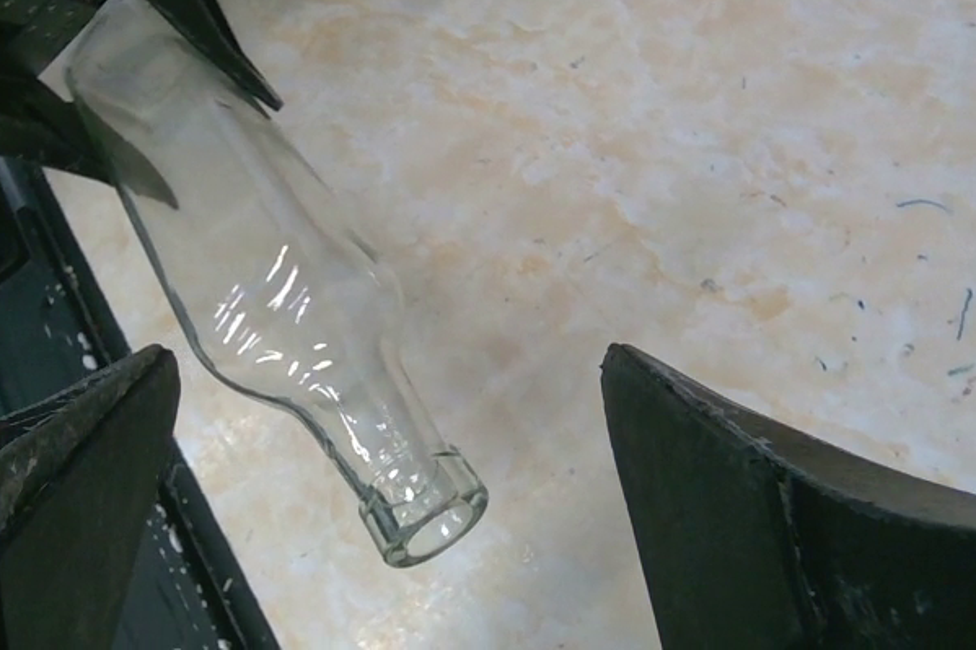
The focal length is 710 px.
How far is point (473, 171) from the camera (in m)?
0.40
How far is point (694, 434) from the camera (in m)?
0.10
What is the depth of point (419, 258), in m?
0.39
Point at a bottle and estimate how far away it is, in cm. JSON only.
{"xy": [281, 290], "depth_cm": 19.8}
